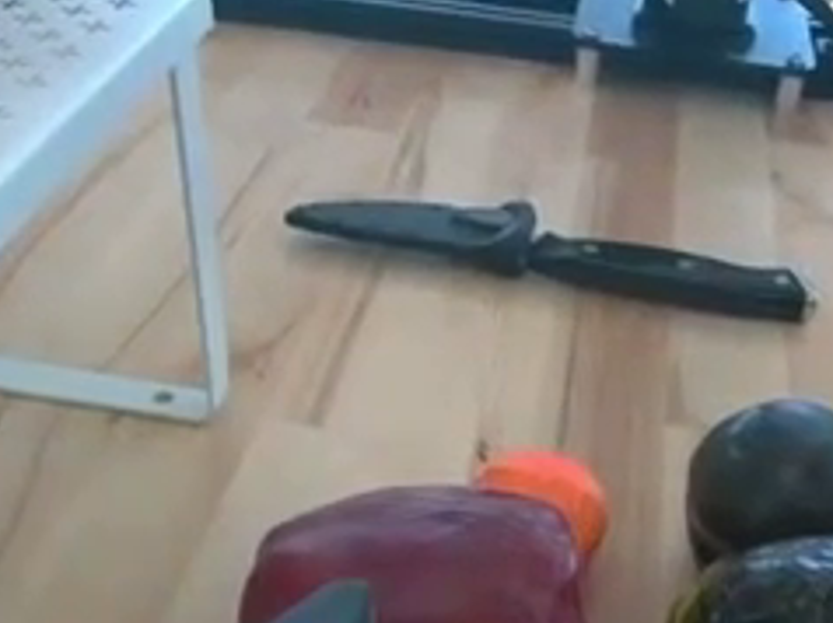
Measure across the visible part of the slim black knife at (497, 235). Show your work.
Physical size ≈ 19.6 cm
Opposite edges: (318, 203), (811, 292)
Size in pixels = √((811 - 318)² + (292 - 203)²) = 501 px
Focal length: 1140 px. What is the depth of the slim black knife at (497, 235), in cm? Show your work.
Distance = focal length × physical size / size in pixels = 1140 × 19.6 / 501 = 44.6 cm
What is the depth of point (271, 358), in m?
0.393
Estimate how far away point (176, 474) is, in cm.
34.6
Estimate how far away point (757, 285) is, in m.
0.433
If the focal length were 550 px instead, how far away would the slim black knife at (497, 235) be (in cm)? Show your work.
Distance = focal length × physical size / size in pixels = 550 × 19.6 / 501 = 21.5 cm
